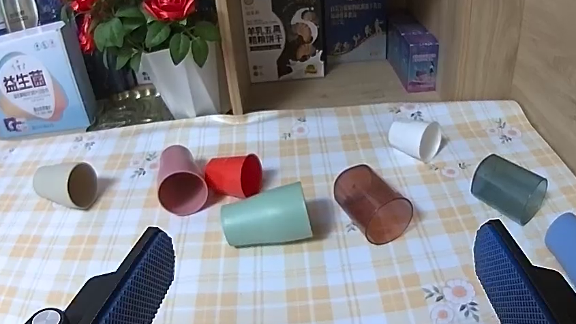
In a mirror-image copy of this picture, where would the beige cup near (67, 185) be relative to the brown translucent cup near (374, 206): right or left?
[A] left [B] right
B
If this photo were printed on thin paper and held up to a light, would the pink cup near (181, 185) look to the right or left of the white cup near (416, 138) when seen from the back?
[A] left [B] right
B
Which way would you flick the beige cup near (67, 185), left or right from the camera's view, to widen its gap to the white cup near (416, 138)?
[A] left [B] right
A
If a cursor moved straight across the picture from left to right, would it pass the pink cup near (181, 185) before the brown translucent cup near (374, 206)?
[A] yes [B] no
A
